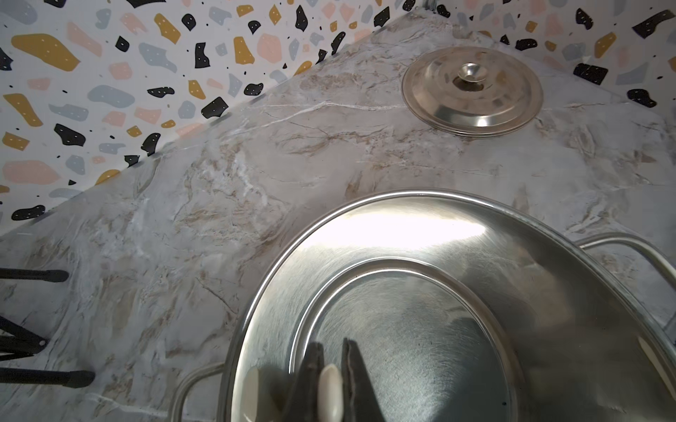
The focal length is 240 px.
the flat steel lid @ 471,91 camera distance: 45.6cm
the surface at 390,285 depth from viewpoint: 32.0cm
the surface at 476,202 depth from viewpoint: 17.9cm
